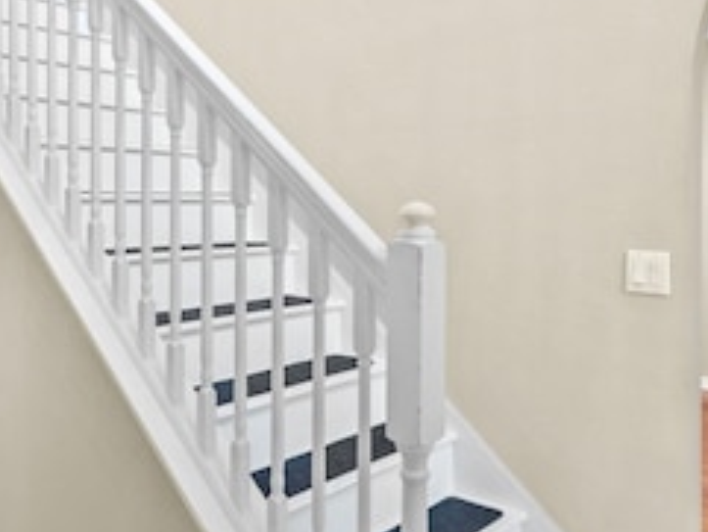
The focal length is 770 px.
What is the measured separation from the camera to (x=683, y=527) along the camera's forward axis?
2066 mm

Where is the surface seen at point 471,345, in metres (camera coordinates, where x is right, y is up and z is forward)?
(0.37, -0.24, 2.42)

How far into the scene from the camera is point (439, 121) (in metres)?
2.41

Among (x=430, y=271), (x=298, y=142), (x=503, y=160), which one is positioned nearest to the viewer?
(x=430, y=271)

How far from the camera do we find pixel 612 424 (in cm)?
215

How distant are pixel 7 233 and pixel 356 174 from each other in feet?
3.65

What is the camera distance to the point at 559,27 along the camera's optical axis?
2.13 m

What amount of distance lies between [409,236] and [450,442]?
3.93 ft

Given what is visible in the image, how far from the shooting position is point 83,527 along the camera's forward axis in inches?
80.6

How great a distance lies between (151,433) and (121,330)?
0.93ft

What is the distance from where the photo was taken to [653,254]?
6.65 ft

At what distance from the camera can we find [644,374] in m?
2.08

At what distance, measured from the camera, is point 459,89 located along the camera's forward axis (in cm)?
235

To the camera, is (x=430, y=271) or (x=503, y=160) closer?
(x=430, y=271)

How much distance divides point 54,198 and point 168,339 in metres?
0.60

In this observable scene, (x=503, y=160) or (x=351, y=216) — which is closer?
(x=351, y=216)

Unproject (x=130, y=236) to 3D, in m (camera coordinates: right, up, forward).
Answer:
(-0.78, 0.12, 2.71)

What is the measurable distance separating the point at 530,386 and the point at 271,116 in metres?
1.37

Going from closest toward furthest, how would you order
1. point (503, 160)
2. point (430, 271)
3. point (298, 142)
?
1. point (430, 271)
2. point (503, 160)
3. point (298, 142)

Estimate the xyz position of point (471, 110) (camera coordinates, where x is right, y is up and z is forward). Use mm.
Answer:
(370, 494, 2337)

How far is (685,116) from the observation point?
76.5 inches

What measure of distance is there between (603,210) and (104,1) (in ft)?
4.79
